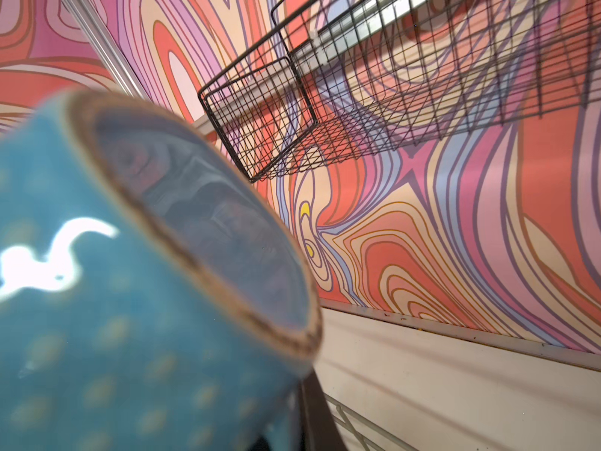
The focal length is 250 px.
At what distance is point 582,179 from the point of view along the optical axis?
0.279 meters

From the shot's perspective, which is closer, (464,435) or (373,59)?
(373,59)

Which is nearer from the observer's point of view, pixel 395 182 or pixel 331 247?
pixel 395 182

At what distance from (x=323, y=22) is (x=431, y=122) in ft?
0.577

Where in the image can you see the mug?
(94, 312)

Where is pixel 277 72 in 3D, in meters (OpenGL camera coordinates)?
(-0.032, 0.188, -0.329)

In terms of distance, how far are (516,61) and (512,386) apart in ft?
1.206

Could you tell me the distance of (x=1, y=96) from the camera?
0.407 m

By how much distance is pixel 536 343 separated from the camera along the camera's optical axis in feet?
1.299

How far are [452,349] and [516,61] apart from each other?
0.371 meters

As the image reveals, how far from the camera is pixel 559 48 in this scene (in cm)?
23.9

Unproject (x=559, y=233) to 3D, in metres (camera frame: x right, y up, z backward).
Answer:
(0.298, -0.008, -0.314)

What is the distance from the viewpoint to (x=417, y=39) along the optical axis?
0.924ft

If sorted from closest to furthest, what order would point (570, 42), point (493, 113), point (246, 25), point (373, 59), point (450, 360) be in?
point (570, 42) < point (493, 113) < point (373, 59) < point (246, 25) < point (450, 360)

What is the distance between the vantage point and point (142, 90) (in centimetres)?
56.2

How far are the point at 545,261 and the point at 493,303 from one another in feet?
0.328

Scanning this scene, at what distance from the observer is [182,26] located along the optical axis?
421 millimetres

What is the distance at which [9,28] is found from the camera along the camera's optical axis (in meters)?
0.418
